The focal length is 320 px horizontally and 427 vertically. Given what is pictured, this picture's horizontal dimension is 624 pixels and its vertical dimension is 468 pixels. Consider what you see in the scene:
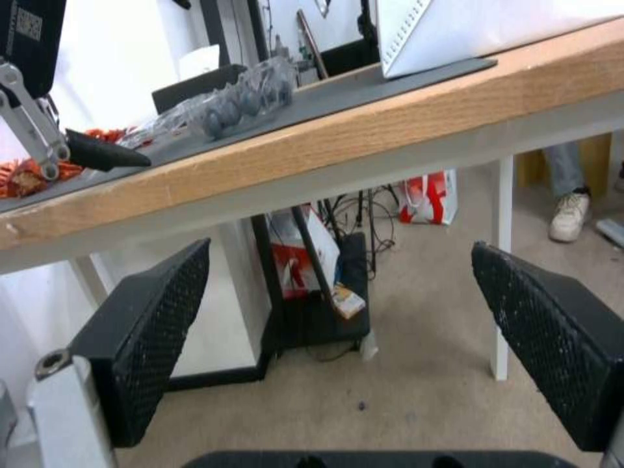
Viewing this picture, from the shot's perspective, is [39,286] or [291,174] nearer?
[291,174]

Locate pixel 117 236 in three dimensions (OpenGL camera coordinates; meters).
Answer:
(-0.176, 0.000, -0.279)

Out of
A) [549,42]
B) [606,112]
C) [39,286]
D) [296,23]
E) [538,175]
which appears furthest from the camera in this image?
[296,23]

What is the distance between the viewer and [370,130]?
0.698 feet

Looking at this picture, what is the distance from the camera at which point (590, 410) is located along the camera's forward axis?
0.070 m

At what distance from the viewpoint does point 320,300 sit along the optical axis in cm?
133.0

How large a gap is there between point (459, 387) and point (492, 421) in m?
0.114

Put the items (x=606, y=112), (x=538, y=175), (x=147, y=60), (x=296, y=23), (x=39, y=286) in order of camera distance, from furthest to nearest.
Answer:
(x=296, y=23) > (x=538, y=175) > (x=39, y=286) > (x=147, y=60) > (x=606, y=112)

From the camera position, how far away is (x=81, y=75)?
91.1 cm

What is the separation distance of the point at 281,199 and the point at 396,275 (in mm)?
1295

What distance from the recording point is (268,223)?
1.241 metres

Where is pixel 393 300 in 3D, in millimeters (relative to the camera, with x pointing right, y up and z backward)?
(339, -203, -1341)

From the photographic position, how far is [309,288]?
135.2 centimetres

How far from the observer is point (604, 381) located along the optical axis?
6.7cm

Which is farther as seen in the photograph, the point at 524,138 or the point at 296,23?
the point at 296,23

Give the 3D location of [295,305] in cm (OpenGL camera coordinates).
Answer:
(-7.9, -22.1, -134.9)

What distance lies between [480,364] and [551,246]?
67.5 centimetres

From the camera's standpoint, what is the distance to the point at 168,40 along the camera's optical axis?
87.2 centimetres

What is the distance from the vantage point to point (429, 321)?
119.9cm

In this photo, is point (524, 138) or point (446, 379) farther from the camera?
point (446, 379)

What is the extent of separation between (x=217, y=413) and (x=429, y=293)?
0.902 m

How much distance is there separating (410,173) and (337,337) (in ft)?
3.222
